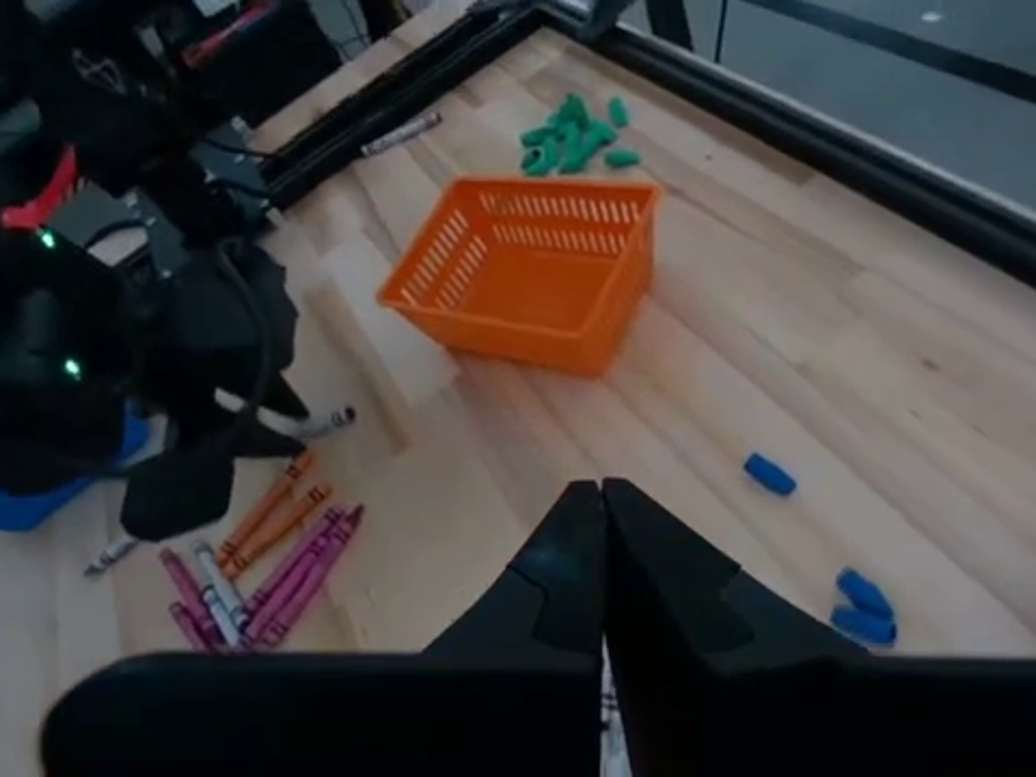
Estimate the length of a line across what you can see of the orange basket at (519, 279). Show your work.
True size ≈ 15.3 cm
Opposite edges: (416, 238), (646, 285)
Size in pixels = √((646 − 416)² + (285 − 238)²) = 235 px
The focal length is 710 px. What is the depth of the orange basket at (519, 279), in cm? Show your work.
Depth = focal length × true size ÷ size in pixels = 710 × 15.3 ÷ 235 = 46.2 cm
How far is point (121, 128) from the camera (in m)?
0.53
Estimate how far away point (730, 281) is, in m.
0.41
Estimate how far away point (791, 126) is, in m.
0.44
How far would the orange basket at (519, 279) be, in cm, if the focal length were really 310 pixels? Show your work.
Depth = focal length × true size ÷ size in pixels = 310 × 15.3 ÷ 235 = 20.2 cm
